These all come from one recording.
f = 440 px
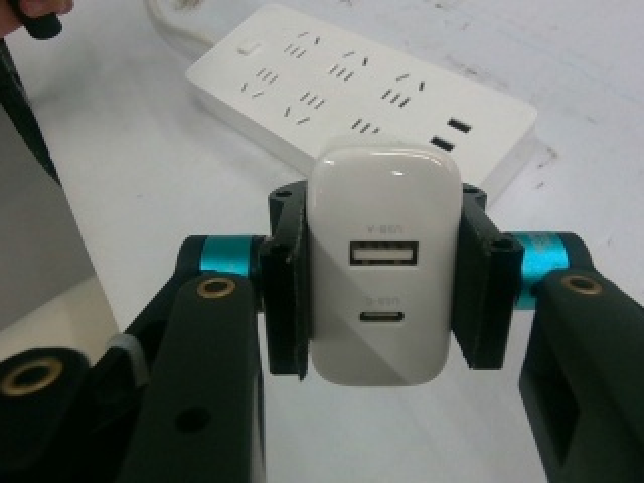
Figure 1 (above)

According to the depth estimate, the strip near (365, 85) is 10 in from the camera.
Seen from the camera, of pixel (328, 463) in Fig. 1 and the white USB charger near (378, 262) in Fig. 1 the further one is pixel (328, 463) in Fig. 1.
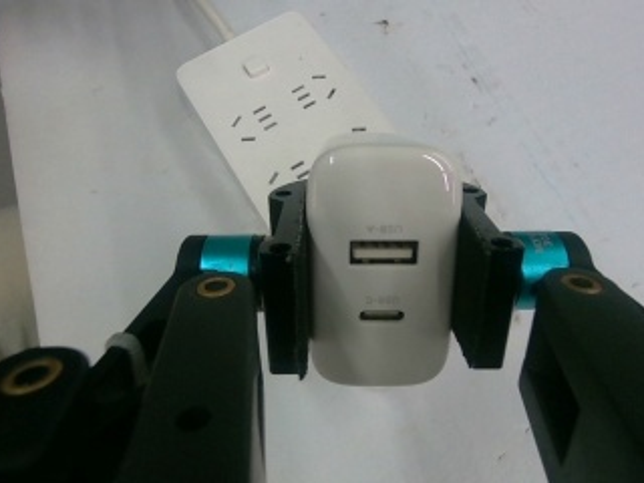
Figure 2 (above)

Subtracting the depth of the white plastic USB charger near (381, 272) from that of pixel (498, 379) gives 5 in.
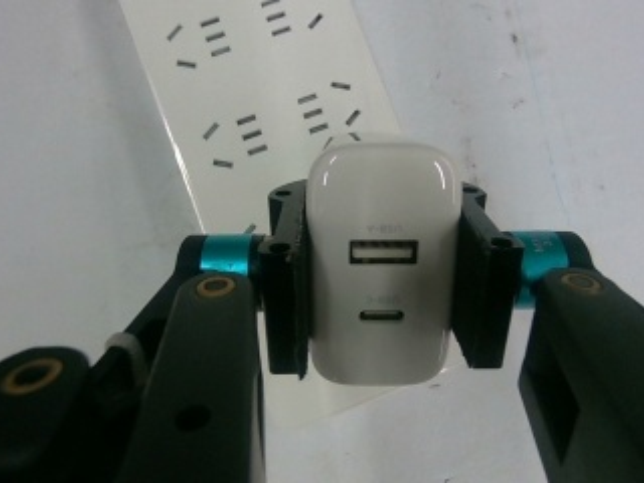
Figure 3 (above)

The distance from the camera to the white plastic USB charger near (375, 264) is 4 in.
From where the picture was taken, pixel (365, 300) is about 4 in away.
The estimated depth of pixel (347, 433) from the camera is 8 in.
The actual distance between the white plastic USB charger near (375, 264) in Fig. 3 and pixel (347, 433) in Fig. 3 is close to 5 in.
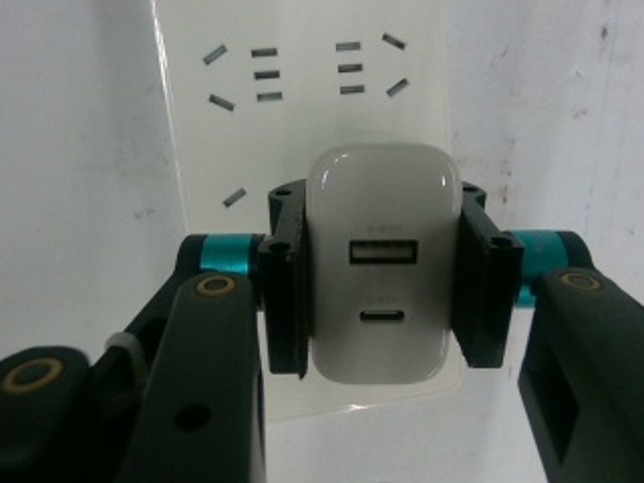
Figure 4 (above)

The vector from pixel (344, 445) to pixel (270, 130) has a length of 5 in.
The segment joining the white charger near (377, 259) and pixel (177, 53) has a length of 3 in.
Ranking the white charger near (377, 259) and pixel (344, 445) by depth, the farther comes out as pixel (344, 445).
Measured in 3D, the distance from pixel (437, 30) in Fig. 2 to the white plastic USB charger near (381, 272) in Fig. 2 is 10 in.
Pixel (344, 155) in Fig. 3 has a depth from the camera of 4 in.
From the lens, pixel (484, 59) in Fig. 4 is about 7 in away.
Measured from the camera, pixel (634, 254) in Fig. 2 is 9 in away.
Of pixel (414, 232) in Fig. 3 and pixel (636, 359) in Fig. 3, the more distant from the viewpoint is pixel (414, 232) in Fig. 3.
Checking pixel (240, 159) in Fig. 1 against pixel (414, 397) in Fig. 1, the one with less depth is pixel (414, 397) in Fig. 1.
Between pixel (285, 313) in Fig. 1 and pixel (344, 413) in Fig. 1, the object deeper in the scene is pixel (344, 413) in Fig. 1.
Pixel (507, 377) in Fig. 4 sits 7 in from the camera.
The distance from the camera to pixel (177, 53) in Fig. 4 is 5 in.
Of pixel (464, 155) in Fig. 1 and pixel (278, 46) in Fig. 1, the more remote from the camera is pixel (278, 46) in Fig. 1.
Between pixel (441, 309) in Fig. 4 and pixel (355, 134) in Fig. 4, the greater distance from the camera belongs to pixel (355, 134) in Fig. 4.
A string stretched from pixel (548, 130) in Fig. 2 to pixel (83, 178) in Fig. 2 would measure 11 in.
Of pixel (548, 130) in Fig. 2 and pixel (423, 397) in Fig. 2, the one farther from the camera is pixel (548, 130) in Fig. 2.
